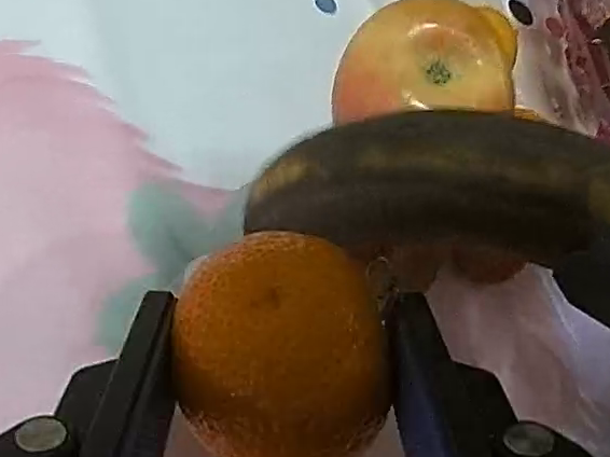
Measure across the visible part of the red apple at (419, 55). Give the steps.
Physical size ≈ 5.8 cm
Edge pixels: (339, 61), (502, 50)
Size in pixels = √((502 − 339)² + (61 − 50)²) = 163 px
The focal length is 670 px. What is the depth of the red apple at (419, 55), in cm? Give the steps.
Depth = focal length × physical size / size in pixels = 670 × 5.8 / 163 = 23.8 cm
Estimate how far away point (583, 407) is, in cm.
24.7
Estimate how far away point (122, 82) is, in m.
0.227
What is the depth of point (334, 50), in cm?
27.4
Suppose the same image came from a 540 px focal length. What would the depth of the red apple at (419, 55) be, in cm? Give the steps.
Depth = focal length × physical size / size in pixels = 540 × 5.8 / 163 = 19.2 cm
